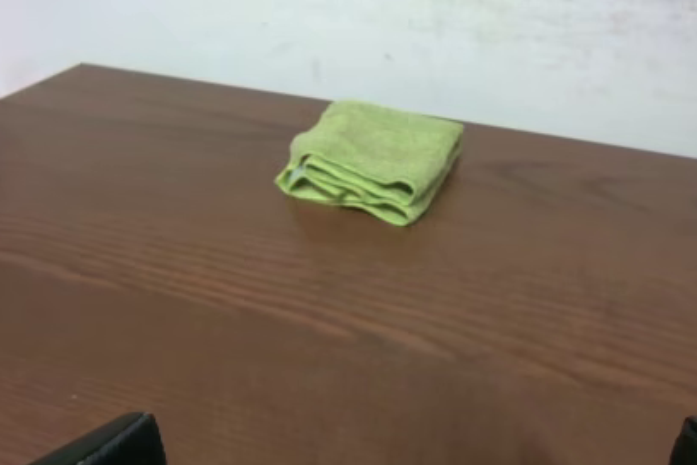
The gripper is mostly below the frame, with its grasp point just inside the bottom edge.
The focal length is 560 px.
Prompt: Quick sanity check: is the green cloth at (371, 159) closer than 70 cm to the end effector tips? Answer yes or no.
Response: yes

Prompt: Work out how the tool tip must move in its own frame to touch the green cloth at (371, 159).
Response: left by 3.5 cm, down by 6.4 cm, forward by 37.5 cm

